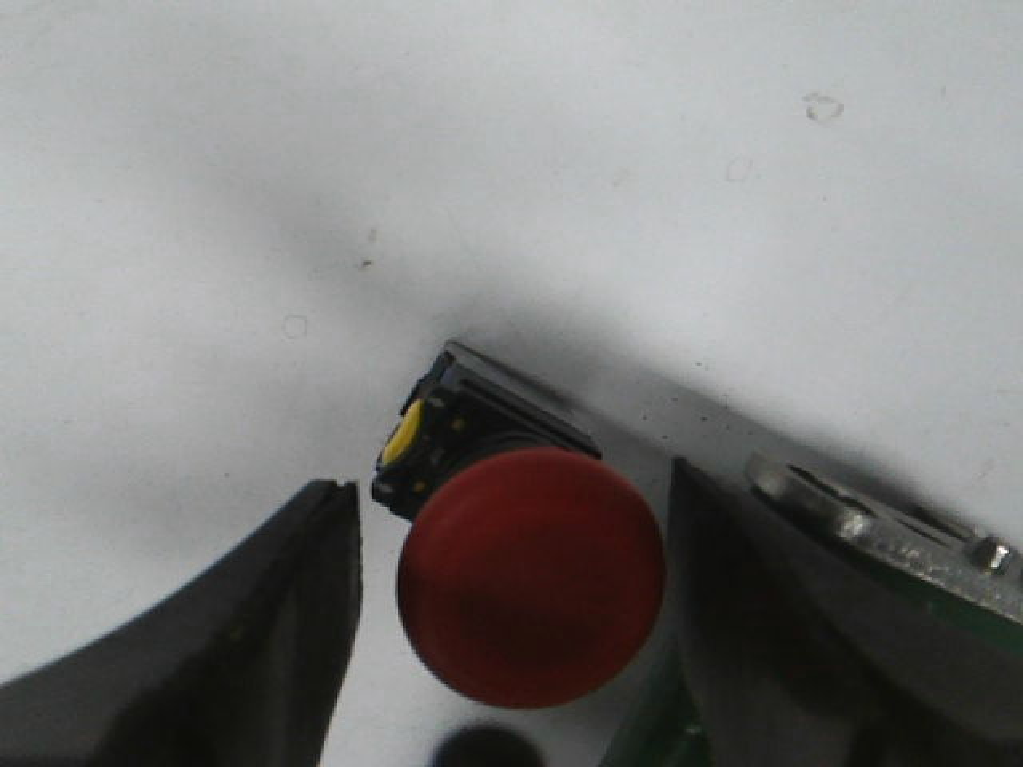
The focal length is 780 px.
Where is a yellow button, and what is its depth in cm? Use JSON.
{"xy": [406, 432], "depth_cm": 14.3}
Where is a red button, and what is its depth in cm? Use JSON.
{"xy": [531, 571], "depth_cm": 10.8}
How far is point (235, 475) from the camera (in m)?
0.17
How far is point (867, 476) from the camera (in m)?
0.20
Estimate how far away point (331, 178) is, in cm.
16.5
